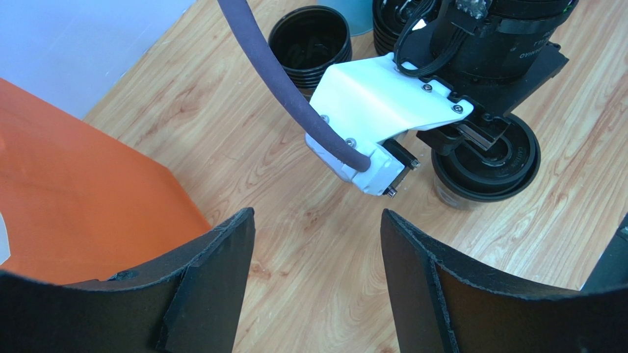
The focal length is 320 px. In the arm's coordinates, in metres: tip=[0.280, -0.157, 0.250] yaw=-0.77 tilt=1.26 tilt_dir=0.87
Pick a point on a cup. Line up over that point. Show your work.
Cup: pixel (509, 165)
Spot straight below the gripper: (363, 271)
Gap right in the image ≈ 0.134 m
Gap up in the image ≈ 0.071 m
Image right, in the arm's axes = (cos(yaw), sin(yaw)) = (cos(-0.77), sin(-0.77)) = (0.718, -0.696)
Image up, in the arm's axes = (-sin(yaw), cos(yaw)) = (0.696, 0.718)
Move = gap right × image right + gap up × image up = 0.134 × (0.718, -0.696) + 0.071 × (0.696, 0.718) = (0.146, -0.042) m
New position = tip + move = (0.280, -0.157) + (0.146, -0.042) = (0.426, -0.199) m
Length of the move = √(0.146² + (-0.042)²) = 0.152 m
Lined up already (within 0.02 m)? 0.152 ≥ 0.02, so no
